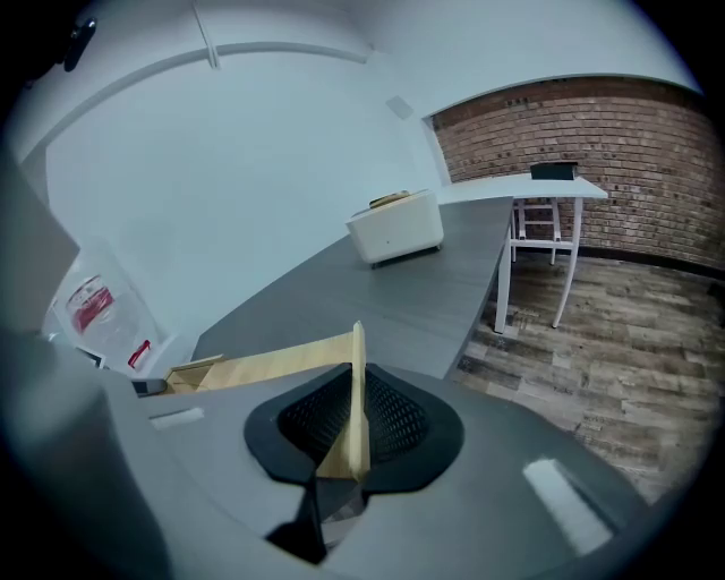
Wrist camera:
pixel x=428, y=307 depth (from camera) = 23 centimeters.
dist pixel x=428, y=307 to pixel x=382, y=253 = 19 centimeters.
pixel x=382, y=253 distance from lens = 38 centimeters.
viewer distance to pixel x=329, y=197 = 87 centimeters.
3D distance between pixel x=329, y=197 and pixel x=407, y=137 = 104 centimeters.
